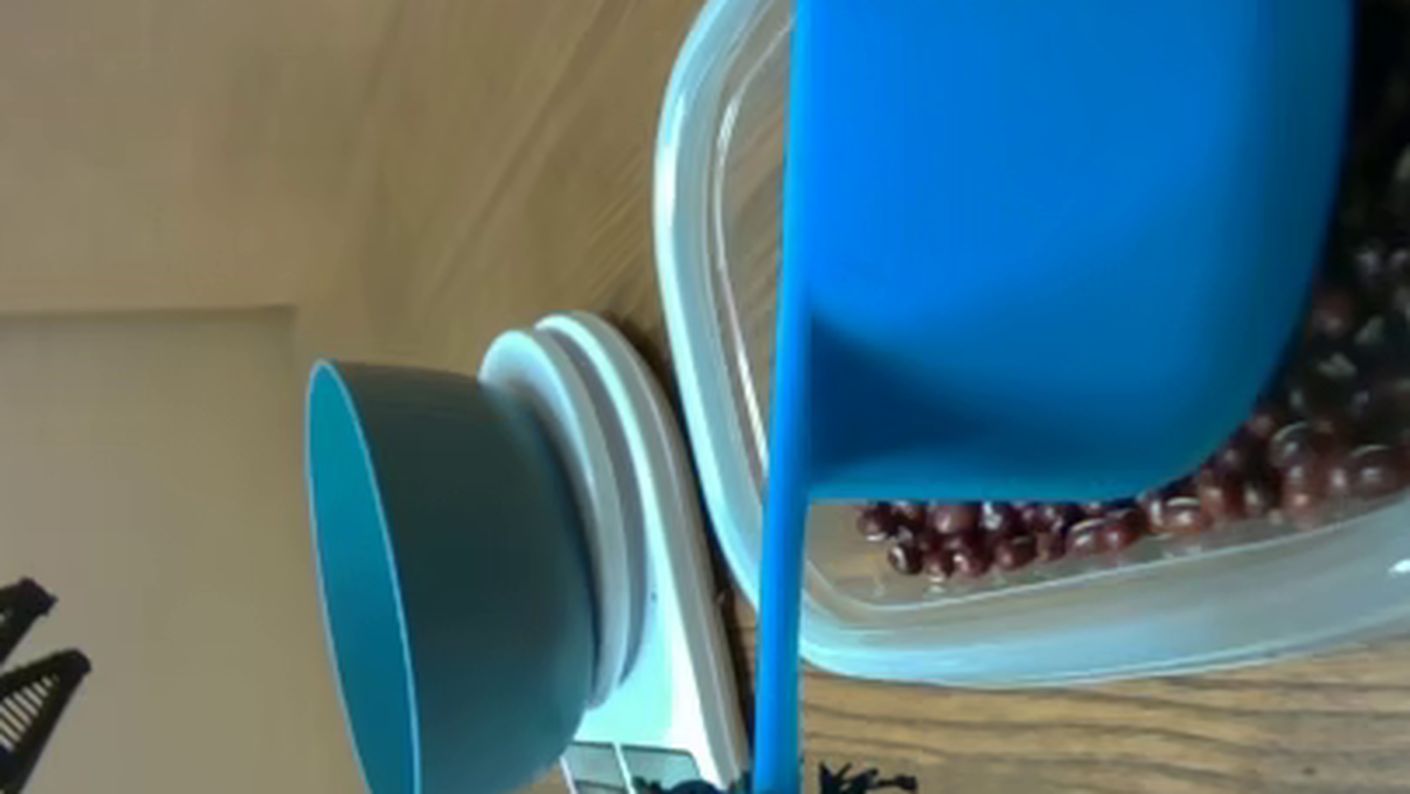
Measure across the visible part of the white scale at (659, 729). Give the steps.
Real span ≈ 16.6 cm
Edges: (564, 316), (661, 780)
Span in pixels = √((661 − 564)² + (780 − 316)²) = 474 px
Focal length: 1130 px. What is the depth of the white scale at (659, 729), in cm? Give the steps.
Distance from the camera = focal length × real span ÷ span in pixels = 1130 × 16.6 ÷ 474 = 39.6 cm
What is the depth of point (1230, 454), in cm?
15.5
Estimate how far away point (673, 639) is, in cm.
36.4
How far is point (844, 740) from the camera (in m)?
0.32
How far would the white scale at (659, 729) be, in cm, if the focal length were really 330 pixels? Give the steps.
Distance from the camera = focal length × real span ÷ span in pixels = 330 × 16.6 ÷ 474 = 11.6 cm
